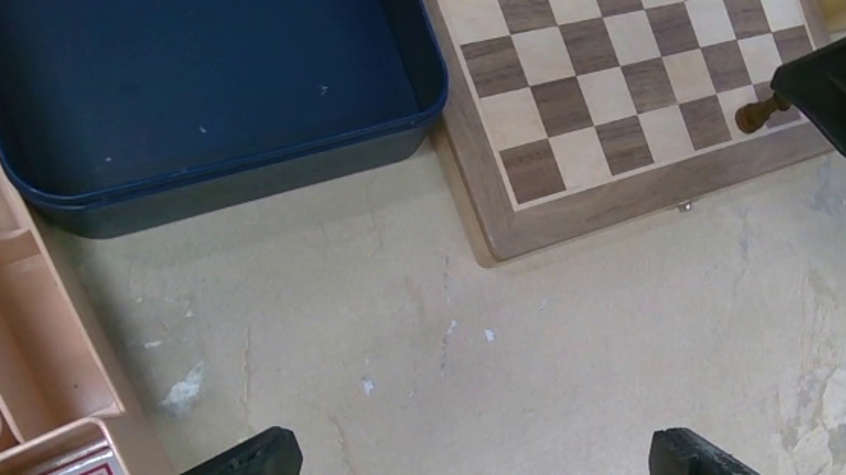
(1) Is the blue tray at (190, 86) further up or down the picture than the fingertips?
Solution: Up.
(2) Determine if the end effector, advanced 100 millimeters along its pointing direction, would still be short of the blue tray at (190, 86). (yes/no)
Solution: Yes.
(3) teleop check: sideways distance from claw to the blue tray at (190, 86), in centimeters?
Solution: left by 15.1
